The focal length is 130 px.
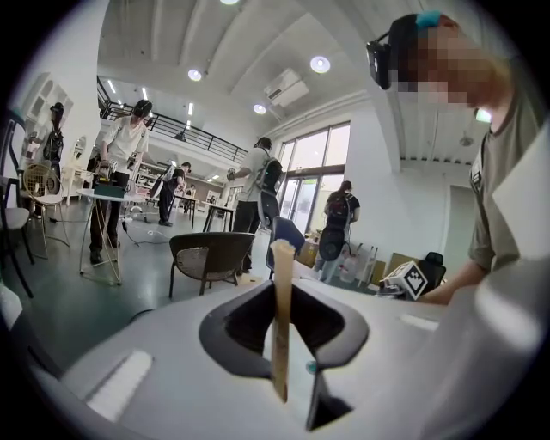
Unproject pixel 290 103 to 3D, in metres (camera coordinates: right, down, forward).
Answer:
(0.518, -4.502, 4.015)

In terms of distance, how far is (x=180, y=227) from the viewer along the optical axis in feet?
8.343

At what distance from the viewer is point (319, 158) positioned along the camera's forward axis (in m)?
3.931

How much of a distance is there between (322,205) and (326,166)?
47.88 inches

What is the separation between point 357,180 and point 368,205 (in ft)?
2.141

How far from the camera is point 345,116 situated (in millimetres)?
3054

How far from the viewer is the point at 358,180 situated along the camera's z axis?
265.9cm

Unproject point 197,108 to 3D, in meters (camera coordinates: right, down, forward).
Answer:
(-3.206, -4.443, 3.735)

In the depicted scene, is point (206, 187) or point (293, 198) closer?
point (293, 198)

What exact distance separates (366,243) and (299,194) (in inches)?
107.11

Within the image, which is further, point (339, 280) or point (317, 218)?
point (317, 218)

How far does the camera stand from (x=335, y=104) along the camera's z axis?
2913 millimetres

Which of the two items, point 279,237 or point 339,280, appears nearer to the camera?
point 279,237

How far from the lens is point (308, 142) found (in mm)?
4448

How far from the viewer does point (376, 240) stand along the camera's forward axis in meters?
2.212

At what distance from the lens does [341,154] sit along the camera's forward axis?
3325mm

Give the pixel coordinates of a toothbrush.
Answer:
[282,300]

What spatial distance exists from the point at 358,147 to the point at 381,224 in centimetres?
198.9
